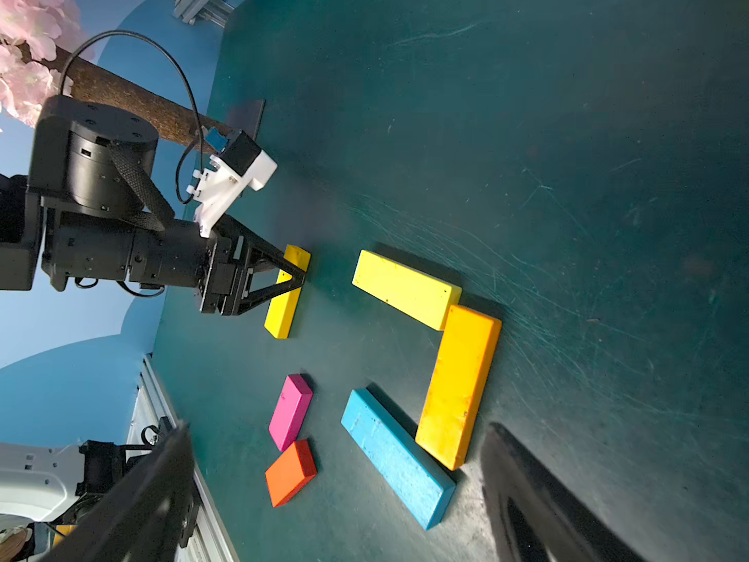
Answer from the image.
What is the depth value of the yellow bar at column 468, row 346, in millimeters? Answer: about 210 mm
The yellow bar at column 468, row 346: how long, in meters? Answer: about 0.089 m
